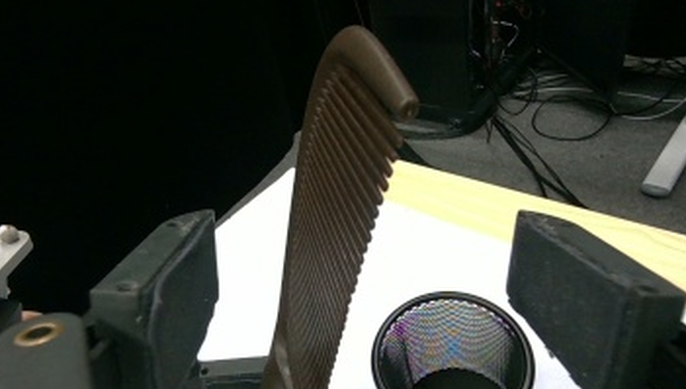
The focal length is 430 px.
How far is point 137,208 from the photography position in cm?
112.5

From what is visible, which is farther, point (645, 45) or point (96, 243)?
point (645, 45)

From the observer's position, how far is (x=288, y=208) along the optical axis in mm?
542

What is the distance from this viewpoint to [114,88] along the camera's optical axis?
101.1 centimetres

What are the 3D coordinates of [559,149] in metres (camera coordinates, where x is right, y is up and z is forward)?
(0.750, 0.155, 1.498)

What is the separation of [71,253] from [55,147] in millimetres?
261

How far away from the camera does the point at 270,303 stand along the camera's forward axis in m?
0.43

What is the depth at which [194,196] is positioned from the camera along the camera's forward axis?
4.156ft

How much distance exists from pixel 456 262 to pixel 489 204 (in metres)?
0.11

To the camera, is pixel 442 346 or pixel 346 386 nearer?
pixel 442 346

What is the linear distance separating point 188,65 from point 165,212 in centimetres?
41.4

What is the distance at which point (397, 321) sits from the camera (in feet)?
0.89

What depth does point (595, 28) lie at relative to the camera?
1.49 meters

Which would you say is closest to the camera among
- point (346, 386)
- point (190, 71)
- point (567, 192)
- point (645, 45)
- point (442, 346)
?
point (442, 346)

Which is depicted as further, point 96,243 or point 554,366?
point 96,243

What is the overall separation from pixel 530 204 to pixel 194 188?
1018mm

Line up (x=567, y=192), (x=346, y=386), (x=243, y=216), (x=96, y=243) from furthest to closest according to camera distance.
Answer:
1. (x=567, y=192)
2. (x=96, y=243)
3. (x=243, y=216)
4. (x=346, y=386)

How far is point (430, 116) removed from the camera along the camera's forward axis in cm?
175.4

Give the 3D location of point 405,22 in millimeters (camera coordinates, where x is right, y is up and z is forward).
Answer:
(220, 608, 1529)

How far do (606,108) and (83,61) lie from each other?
5.591 ft

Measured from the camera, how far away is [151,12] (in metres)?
1.04

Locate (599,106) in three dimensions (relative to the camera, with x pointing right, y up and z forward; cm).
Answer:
(96.1, 33.0, 163.4)

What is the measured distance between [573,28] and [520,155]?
53.5 centimetres
